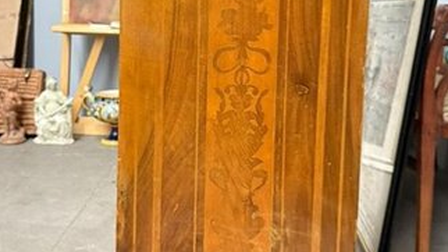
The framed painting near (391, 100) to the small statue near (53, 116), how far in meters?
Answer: Best guess: 1.48 m.
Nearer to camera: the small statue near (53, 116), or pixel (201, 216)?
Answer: It's pixel (201, 216).
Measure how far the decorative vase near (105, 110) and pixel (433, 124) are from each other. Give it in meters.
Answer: Roughly 1.46 m.
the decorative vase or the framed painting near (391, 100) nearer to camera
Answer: Going with the framed painting.
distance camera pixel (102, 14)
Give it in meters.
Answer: 3.45 m or so.
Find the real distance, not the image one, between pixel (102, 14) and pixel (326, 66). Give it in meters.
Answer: My estimate is 1.87 m.
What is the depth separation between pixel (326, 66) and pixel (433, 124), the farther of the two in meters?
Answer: Roughly 0.44 m farther from the camera.
